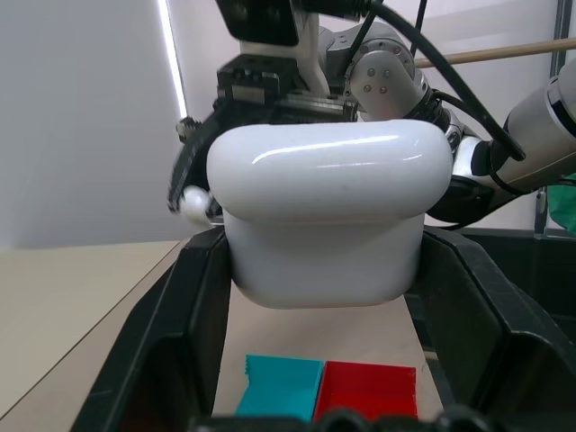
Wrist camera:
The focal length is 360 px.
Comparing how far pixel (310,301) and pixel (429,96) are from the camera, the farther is pixel (429,96).
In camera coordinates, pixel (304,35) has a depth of 6.7 in.
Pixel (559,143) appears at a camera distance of 9.6 in.
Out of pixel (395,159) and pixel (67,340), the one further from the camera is pixel (67,340).
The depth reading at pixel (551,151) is 9.8 in.
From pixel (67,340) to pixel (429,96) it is 18.6 in.
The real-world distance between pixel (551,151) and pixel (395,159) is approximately 9.7 in.
